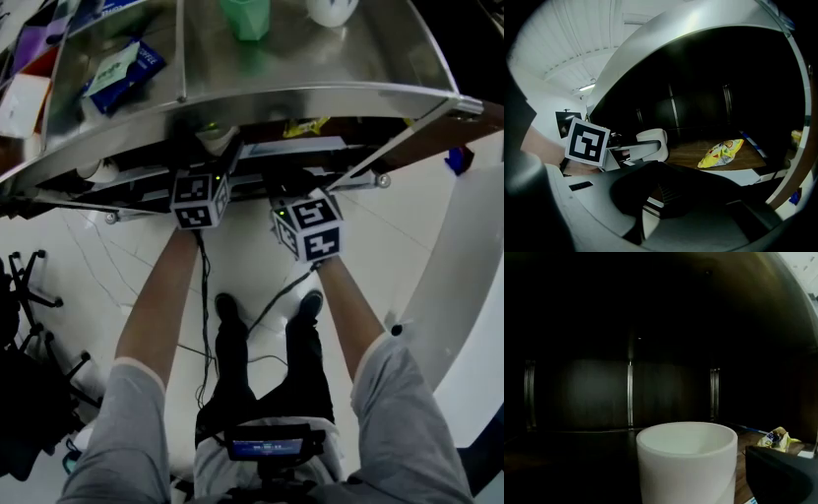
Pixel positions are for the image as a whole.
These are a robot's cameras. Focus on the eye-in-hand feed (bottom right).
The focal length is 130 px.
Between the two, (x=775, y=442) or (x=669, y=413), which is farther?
(x=669, y=413)

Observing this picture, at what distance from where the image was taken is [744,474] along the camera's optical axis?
12.9cm

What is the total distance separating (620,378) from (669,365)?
189 millimetres

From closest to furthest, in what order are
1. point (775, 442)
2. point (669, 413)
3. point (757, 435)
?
1. point (775, 442)
2. point (757, 435)
3. point (669, 413)

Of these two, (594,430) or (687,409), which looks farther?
(687,409)

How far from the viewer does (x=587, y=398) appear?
400 mm

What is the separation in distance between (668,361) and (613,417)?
0.924 feet

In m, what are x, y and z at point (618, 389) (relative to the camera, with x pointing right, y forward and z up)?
(-0.144, 0.431, -0.038)

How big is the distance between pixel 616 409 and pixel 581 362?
0.198 metres

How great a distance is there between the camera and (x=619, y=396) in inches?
16.87

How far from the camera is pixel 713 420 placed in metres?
0.504

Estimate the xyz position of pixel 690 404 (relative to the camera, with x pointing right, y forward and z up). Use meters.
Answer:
(0.120, 0.497, -0.106)

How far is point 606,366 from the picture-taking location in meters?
0.430

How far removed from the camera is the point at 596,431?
382 mm

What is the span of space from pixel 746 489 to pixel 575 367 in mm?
524

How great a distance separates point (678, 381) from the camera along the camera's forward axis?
49.6 cm

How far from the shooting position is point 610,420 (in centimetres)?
40.8

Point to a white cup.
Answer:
(688, 485)
